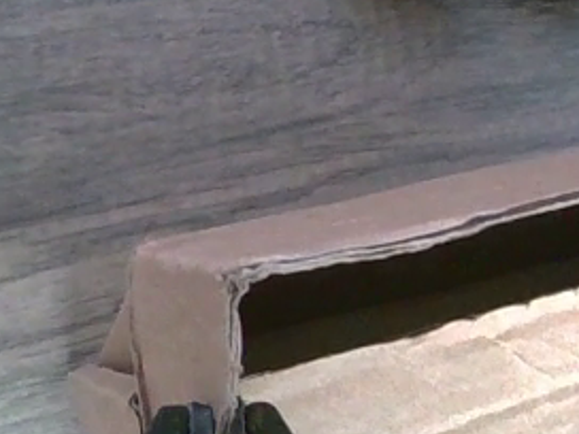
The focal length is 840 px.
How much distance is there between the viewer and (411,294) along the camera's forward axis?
205 mm

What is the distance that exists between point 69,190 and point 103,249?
17 millimetres

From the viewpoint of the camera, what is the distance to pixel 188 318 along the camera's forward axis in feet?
0.318

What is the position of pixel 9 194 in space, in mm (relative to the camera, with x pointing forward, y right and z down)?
(202, -70, -5)

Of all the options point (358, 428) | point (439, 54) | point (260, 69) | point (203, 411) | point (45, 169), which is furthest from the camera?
point (439, 54)

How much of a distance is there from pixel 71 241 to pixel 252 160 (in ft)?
0.175

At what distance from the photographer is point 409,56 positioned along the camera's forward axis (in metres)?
0.248

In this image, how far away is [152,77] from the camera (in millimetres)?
219

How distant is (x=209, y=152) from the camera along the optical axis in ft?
0.729

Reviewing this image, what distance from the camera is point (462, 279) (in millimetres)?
211

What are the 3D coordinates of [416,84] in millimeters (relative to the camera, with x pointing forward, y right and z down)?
(248, 37, -39)

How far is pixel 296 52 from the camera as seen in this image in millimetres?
236

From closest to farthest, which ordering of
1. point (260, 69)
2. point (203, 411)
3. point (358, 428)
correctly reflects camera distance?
point (203, 411) < point (358, 428) < point (260, 69)

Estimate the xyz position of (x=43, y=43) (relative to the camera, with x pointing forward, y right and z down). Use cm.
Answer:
(21.1, -6.4, -4.5)

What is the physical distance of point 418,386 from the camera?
129mm

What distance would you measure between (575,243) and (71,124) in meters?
0.134

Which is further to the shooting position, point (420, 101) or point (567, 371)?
point (420, 101)

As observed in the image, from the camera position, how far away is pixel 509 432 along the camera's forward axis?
134 mm

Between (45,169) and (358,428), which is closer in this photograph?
(358,428)

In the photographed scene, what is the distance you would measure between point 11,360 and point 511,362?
11.9 centimetres

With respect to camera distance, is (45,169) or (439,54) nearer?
(45,169)

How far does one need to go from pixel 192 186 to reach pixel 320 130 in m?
0.041

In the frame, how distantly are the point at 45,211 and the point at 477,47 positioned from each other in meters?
0.139
